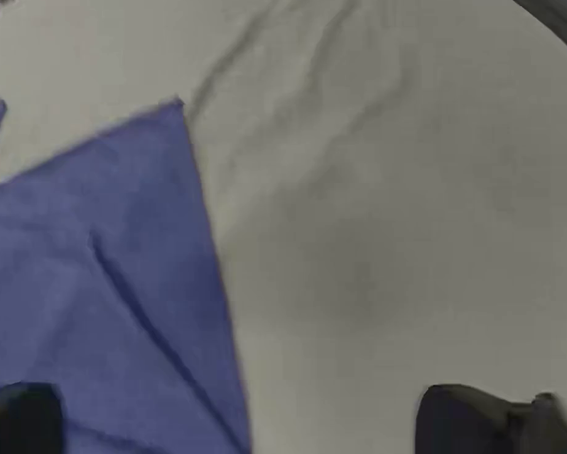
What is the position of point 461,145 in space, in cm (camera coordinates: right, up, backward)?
(17.8, 7.8, -31.3)

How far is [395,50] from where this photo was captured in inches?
15.50

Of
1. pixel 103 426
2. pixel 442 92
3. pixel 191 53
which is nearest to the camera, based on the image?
pixel 103 426

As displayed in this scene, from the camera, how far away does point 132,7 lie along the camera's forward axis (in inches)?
21.95

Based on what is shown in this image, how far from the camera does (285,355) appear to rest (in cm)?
24.0

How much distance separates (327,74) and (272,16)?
170 millimetres

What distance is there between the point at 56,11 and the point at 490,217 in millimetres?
1005

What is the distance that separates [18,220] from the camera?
1.050ft

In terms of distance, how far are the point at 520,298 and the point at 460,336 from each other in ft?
0.212

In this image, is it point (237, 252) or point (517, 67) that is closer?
point (237, 252)

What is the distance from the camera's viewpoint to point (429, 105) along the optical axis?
34.2cm

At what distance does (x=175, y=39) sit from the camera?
458 mm

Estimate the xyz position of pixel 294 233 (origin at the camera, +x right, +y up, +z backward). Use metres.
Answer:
(0.009, -0.006, -0.286)

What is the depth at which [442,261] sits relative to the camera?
0.859 feet

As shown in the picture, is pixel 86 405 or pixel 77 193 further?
pixel 77 193

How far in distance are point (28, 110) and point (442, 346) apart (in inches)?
24.10

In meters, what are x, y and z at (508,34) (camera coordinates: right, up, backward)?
(0.347, 0.280, -0.406)

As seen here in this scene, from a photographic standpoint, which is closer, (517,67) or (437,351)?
(437,351)

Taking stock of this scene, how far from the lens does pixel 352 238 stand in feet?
0.917

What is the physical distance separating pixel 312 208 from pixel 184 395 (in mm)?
182

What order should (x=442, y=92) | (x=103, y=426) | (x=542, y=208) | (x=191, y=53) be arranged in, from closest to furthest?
(x=103, y=426)
(x=542, y=208)
(x=442, y=92)
(x=191, y=53)

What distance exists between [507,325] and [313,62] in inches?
13.53

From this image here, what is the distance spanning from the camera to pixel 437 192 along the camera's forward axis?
0.291 metres
